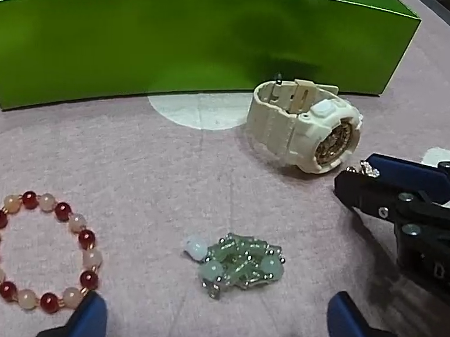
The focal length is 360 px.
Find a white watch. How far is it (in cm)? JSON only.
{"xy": [310, 128], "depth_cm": 16.4}
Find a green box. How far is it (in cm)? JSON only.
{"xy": [259, 2], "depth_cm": 16.8}
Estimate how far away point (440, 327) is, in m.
0.15
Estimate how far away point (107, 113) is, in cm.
19.6
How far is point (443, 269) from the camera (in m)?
0.10
